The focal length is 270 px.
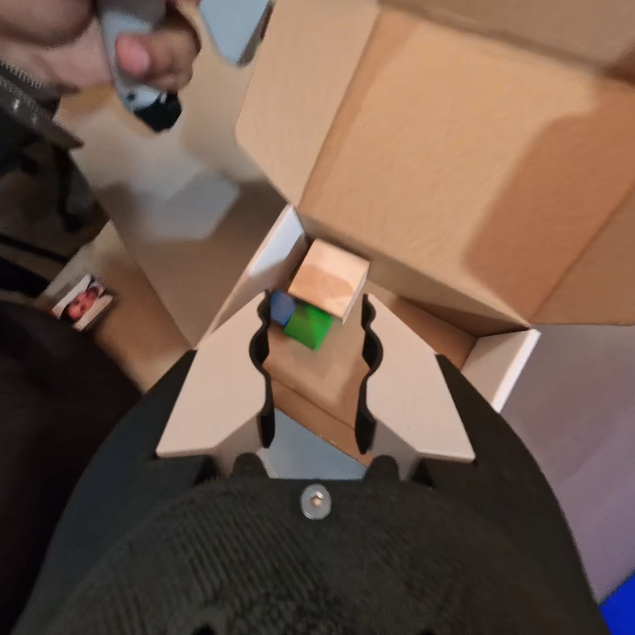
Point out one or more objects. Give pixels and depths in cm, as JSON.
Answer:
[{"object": "blue cube", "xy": [281, 307], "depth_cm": 18.1}, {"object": "small picture card", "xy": [82, 302], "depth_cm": 29.6}, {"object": "green cube", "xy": [309, 326], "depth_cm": 17.9}, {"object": "plain wood cube", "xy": [328, 285], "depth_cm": 16.7}]

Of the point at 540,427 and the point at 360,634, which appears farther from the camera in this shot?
the point at 540,427

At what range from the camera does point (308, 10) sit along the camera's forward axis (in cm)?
11.9

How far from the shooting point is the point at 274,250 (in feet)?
0.542

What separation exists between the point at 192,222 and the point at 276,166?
0.123 metres

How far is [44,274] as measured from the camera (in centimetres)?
103.3

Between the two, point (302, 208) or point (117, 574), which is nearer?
point (117, 574)

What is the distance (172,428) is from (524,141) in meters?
0.176

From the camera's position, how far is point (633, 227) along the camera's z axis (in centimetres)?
10.5

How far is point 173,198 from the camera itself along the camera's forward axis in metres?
0.236

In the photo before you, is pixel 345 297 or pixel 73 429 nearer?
pixel 345 297

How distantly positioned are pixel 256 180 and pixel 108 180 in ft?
0.463

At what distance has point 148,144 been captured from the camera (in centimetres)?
24.8

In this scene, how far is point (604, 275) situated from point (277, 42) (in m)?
0.175

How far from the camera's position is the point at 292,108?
13.3cm

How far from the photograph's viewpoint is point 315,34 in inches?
4.81

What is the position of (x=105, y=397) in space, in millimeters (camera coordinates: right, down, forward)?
(-196, 74, 247)

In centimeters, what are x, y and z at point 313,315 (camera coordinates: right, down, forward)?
(-0.3, -0.1, 18.0)
